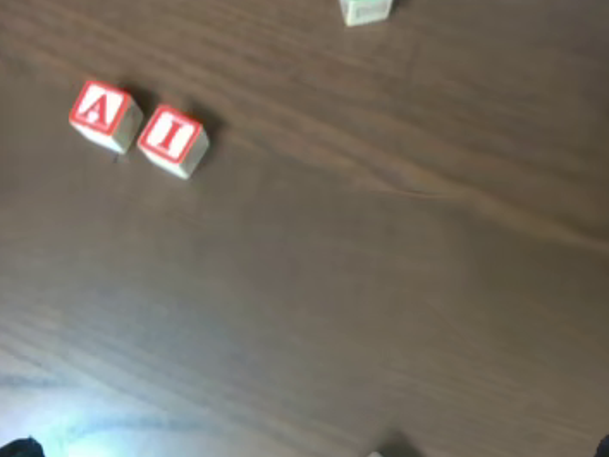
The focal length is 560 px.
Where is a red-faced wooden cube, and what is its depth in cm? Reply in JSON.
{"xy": [172, 141], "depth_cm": 34.0}
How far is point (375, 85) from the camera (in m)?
0.377
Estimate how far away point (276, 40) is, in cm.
38.0
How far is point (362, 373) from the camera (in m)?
0.354
